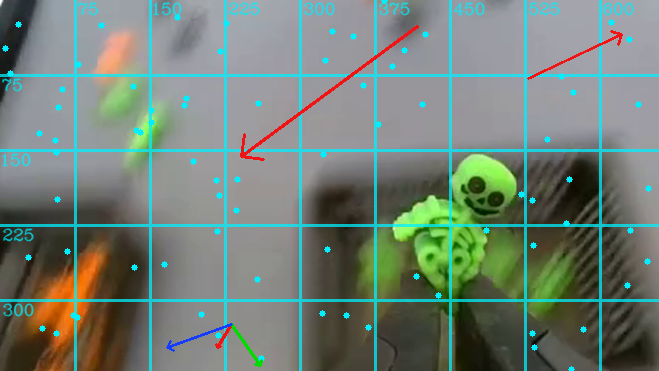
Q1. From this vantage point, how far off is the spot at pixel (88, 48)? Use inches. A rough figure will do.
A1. Looks like 17 inches.

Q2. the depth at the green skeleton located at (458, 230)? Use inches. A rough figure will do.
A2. 4 inches, roughly.

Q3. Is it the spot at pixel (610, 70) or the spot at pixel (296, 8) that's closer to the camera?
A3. It looks like the spot at pixel (610, 70) is nearer.

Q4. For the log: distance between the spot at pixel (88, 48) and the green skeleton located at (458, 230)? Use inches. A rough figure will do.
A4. I get 17 inches.

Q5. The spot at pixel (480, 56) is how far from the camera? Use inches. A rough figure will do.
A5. Maybe 13 inches.

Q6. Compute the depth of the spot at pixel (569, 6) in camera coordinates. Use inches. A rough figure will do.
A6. Around 13 inches.

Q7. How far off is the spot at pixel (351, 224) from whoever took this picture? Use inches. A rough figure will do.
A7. 11 inches or so.

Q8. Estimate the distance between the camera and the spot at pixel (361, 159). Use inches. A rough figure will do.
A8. 13 inches from the camera.

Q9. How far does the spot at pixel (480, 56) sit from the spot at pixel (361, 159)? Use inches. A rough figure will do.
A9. ~5 inches

